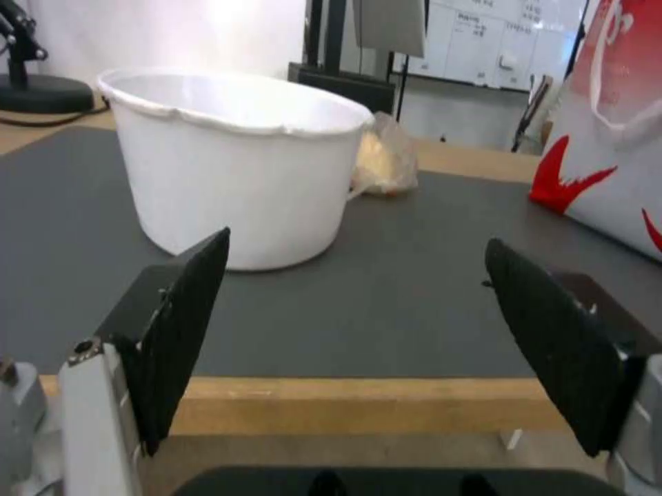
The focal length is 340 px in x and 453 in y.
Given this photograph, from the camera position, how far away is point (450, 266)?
326 millimetres

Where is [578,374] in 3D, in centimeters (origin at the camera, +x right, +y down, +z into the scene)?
(6.4, 2.4, 8.5)

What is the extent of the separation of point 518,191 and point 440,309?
1.332 ft

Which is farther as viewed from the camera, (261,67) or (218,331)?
(261,67)

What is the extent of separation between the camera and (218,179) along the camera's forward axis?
0.727ft

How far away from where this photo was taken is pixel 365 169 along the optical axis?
41.9 centimetres

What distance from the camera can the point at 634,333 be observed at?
0.078 metres

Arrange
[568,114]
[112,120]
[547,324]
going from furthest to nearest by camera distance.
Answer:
1. [112,120]
2. [568,114]
3. [547,324]

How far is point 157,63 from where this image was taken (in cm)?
71.9

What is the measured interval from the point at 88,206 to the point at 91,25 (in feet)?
1.891

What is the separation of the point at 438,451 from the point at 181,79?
1.200 meters

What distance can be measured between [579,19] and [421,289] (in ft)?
11.800

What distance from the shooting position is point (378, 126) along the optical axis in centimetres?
43.4

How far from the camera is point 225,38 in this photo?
0.722 m

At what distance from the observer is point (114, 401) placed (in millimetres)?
66

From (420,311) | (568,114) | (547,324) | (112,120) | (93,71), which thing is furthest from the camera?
(93,71)

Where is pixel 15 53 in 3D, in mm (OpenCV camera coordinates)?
(-500, -232, 518)

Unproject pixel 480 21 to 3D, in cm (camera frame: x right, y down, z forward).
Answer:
(122.2, -140.7, 271.5)

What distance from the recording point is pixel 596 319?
81 mm

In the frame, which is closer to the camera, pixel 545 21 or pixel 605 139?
pixel 605 139

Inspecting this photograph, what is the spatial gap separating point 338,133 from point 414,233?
0.547 ft

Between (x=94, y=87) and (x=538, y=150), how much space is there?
236.3 centimetres

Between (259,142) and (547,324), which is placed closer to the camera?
(547,324)
